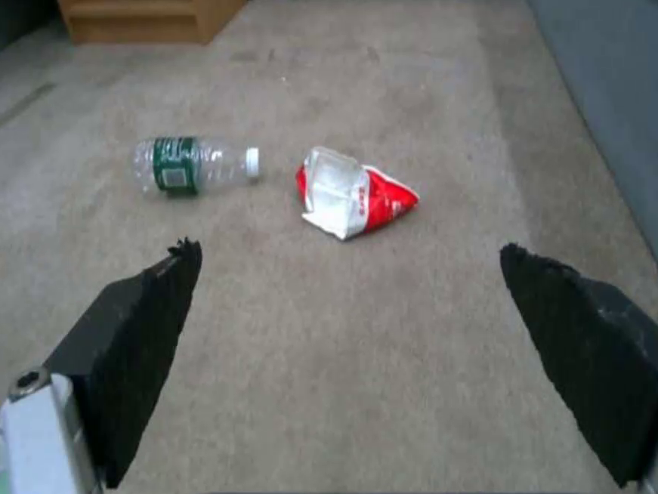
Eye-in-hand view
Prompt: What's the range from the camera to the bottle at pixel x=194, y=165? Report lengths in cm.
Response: 51.4

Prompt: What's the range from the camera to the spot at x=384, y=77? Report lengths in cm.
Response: 76.3

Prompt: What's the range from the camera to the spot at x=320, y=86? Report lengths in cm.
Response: 75.2

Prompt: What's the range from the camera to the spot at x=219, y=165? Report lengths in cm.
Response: 53.0

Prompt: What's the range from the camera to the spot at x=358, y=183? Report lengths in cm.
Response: 45.6

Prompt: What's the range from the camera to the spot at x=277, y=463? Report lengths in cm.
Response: 30.5

